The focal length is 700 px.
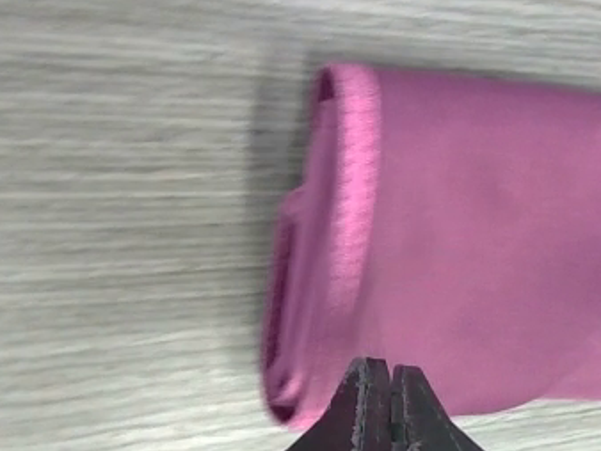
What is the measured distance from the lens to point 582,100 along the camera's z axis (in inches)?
6.78

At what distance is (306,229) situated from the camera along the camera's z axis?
6.16 inches

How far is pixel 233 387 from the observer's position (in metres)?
0.18

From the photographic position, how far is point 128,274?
16.6 cm

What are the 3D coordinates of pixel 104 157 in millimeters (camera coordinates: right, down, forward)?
(-41, -14, 159)

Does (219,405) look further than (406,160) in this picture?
Yes

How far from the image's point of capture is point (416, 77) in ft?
0.53

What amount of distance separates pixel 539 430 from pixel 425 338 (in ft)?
0.23

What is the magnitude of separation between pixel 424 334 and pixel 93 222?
8.0 centimetres

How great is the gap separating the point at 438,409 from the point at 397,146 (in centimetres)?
6.6

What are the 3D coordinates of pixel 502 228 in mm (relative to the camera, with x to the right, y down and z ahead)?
(49, 0, 167)

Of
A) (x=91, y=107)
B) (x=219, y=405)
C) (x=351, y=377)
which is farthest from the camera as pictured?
(x=219, y=405)

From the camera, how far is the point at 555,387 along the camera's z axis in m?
0.19

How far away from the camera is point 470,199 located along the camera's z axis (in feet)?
0.54

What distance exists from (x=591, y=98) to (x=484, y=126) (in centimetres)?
3.5

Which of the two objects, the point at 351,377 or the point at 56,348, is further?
the point at 56,348

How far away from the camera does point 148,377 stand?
17.4cm

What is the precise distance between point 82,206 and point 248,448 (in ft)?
0.25

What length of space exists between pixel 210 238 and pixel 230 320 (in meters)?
0.02

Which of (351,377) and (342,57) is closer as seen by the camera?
(351,377)

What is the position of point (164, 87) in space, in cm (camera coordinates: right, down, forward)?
(-2.8, -2.9, 15.8)

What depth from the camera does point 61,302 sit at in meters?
0.16

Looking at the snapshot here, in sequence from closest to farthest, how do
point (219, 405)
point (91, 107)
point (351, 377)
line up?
point (351, 377)
point (91, 107)
point (219, 405)
